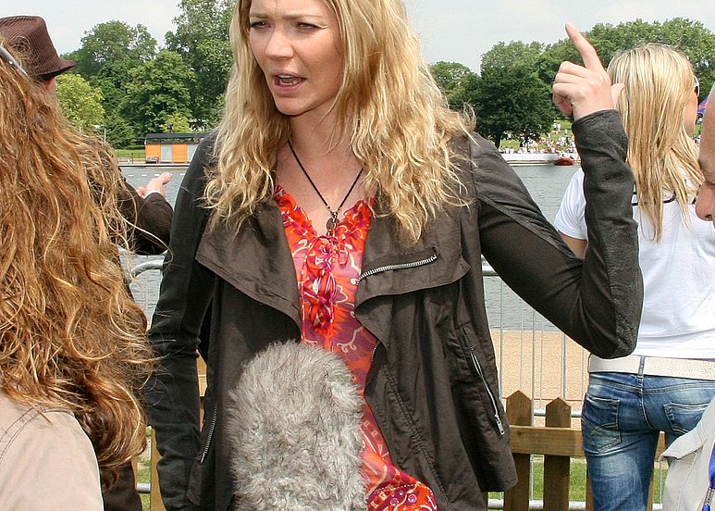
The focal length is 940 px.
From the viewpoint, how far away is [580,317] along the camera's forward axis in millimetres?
2270

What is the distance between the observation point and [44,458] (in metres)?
1.25

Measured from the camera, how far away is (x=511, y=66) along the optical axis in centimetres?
3247

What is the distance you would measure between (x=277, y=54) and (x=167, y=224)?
1.99 m

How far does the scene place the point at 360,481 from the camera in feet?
6.74

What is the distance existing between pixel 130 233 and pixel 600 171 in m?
2.33

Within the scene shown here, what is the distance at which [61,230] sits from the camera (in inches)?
57.3

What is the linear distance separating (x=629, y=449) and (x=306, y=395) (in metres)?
2.30

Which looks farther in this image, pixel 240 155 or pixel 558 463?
pixel 558 463

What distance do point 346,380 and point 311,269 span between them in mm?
367

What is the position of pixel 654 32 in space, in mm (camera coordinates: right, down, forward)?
(11414, -8551, 35796)

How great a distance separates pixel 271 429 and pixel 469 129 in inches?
41.2

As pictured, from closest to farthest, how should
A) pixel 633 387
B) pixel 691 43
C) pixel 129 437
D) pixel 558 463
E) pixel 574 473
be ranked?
pixel 129 437
pixel 633 387
pixel 558 463
pixel 574 473
pixel 691 43

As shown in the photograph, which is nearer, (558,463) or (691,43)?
(558,463)

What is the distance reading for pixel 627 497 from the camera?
384 cm

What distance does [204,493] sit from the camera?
244 cm

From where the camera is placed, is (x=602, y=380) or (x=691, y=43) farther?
(x=691, y=43)

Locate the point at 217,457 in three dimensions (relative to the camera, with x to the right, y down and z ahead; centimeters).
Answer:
(-35, 51, 236)

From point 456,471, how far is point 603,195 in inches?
29.9

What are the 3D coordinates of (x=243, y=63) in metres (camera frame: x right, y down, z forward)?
(-0.32, -0.53, 2.65)

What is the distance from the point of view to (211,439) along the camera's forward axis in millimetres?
2419

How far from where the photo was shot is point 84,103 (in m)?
46.9

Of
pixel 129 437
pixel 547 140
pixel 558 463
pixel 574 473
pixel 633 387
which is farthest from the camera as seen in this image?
pixel 547 140
